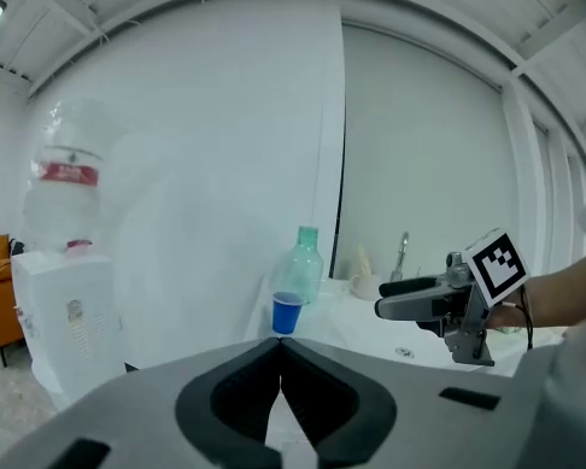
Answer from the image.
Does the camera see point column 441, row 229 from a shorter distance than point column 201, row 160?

No.

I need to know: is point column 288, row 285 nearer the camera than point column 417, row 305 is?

No.

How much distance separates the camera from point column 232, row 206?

0.705 m.

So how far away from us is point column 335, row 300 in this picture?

0.597 m.

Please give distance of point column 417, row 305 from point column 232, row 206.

0.681 m.

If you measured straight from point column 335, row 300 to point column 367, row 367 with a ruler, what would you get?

0.571 m.

